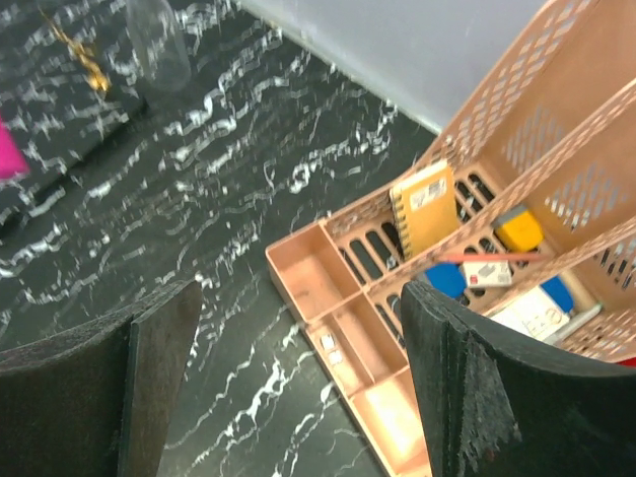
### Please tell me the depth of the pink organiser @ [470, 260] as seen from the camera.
around 47.0 cm

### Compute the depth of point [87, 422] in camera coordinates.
around 7.7 cm

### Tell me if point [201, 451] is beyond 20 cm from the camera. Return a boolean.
true

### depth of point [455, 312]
around 10.7 cm

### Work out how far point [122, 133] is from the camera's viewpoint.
around 52.9 cm

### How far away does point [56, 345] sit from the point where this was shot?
around 8.2 cm

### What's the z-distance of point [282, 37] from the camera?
around 61.0 cm

